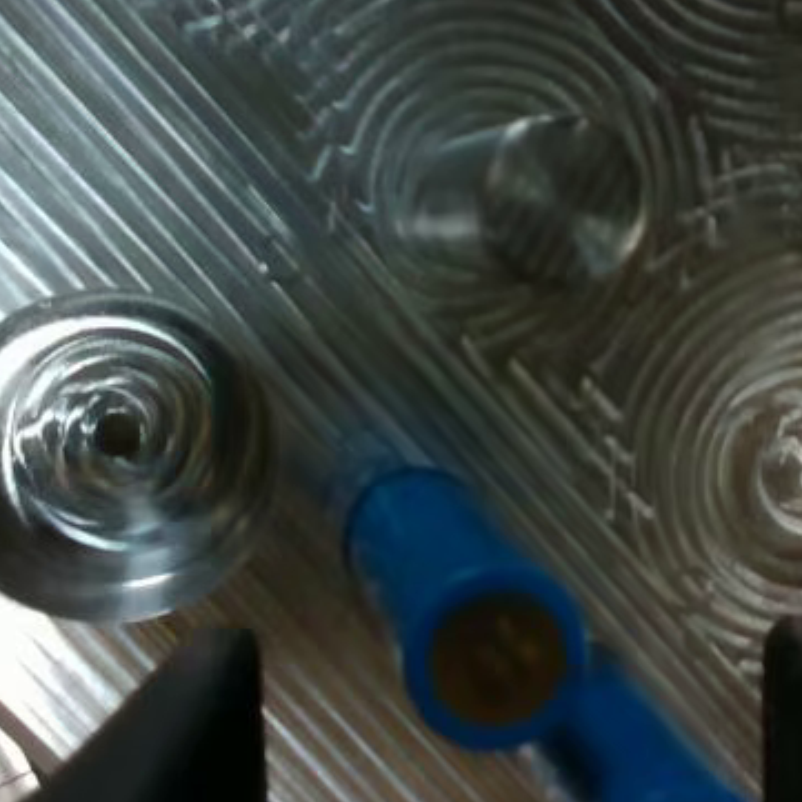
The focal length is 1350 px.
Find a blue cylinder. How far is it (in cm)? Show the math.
Location: (492, 636)
Edge pixels: (397, 635), (541, 571)
Span in the image = sqrt((541 - 397)**2 + (635 - 571)**2) = 158 px
True span ~ 1.6 cm
Distance = focal length * true span / span in the image = 1350 * 1.6 / 158 = 13.7 cm
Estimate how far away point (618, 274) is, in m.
0.174
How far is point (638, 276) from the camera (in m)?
0.175
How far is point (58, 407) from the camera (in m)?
0.166
